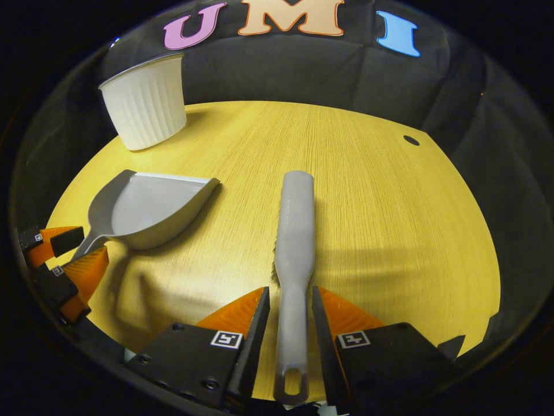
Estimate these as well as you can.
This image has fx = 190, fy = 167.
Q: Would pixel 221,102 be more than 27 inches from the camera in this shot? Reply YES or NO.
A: NO
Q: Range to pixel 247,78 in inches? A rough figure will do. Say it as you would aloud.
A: sixteen inches
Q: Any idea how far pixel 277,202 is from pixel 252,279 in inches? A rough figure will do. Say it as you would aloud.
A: five inches
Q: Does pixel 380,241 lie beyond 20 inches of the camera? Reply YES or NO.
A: NO
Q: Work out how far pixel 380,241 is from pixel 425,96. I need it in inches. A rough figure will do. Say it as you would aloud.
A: twenty-two inches
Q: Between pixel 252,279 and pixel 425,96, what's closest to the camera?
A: pixel 252,279
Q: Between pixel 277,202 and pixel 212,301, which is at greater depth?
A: pixel 277,202
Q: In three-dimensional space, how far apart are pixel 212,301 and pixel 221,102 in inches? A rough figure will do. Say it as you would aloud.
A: twenty-three inches
